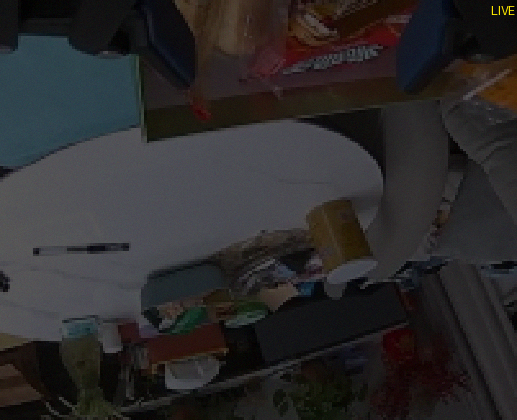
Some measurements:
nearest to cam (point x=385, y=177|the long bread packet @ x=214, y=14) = long bread packet @ x=214, y=14
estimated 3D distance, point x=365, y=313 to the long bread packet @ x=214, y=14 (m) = 2.15
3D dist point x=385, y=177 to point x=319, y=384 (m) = 1.48
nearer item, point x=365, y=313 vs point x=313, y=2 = point x=313, y=2
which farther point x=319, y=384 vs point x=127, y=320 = point x=319, y=384
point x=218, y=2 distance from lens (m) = 0.21
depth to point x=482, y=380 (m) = 2.08
